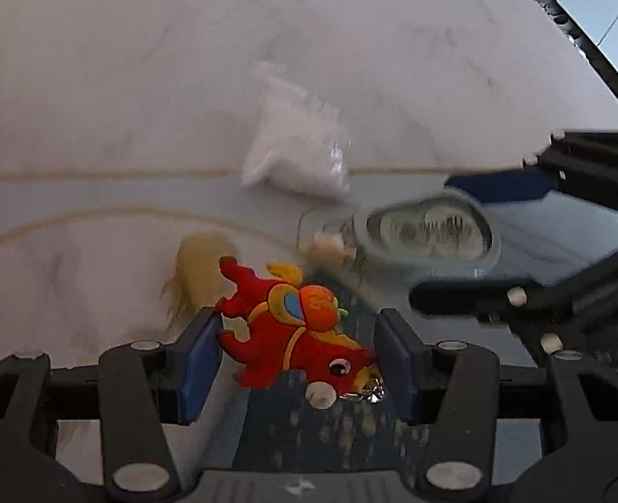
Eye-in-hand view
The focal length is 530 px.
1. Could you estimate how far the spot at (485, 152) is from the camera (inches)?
Estimated at 12.1 inches.
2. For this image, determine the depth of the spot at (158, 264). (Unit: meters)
That's 0.204 meters.
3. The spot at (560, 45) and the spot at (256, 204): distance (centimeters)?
It's about 37.4 centimeters.
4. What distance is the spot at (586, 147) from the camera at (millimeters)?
It's roughly 218 millimeters from the lens.
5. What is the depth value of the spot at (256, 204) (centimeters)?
Estimated at 23.3 centimeters.
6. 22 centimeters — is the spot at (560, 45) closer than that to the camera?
no
